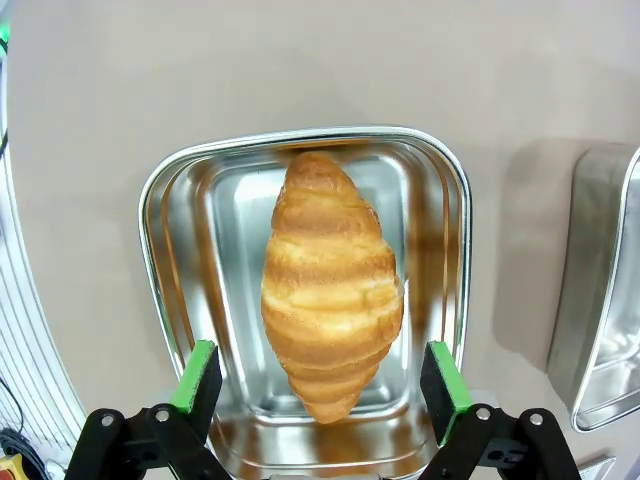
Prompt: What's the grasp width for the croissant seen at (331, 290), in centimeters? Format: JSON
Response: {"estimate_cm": 6.3}

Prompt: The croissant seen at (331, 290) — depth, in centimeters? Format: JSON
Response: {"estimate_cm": 14.8}

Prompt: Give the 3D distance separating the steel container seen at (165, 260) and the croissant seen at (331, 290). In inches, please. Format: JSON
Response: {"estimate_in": 2.8}

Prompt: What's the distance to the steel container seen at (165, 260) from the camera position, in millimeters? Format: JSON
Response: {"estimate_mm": 145}

